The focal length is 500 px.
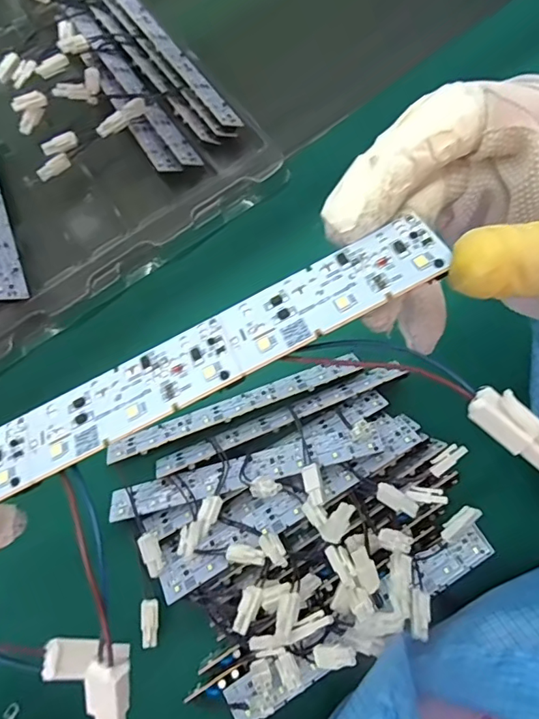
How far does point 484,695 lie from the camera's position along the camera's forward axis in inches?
8.10

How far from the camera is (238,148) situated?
1.396 ft

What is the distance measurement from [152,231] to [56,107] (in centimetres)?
15.1

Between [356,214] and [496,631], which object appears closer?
[356,214]

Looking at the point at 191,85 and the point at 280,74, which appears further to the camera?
the point at 280,74

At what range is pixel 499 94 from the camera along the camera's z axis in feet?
0.44

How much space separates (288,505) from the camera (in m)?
0.33

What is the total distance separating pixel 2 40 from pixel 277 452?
1.457ft

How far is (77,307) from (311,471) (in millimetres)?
212

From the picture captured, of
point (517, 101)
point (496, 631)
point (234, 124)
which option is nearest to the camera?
point (517, 101)

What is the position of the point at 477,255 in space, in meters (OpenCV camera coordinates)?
(0.052, -0.026, 0.124)

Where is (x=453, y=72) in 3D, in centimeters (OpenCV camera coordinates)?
(17.7, -27.6, 47.7)

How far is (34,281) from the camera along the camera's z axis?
1.289ft

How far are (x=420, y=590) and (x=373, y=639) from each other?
3.7 cm

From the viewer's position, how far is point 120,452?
1.148 feet

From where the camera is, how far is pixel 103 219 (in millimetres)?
414

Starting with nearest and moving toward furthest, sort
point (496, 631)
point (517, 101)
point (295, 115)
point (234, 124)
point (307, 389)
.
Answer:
point (517, 101) < point (496, 631) < point (307, 389) < point (234, 124) < point (295, 115)

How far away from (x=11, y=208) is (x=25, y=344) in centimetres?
11.9

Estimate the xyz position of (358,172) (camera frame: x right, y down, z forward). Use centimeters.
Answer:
(2.5, -5.2, 13.9)

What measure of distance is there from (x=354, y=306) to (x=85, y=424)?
0.265 feet

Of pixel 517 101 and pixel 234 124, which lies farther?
pixel 234 124

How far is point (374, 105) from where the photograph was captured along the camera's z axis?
0.48 metres

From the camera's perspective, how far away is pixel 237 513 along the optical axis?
0.34 metres
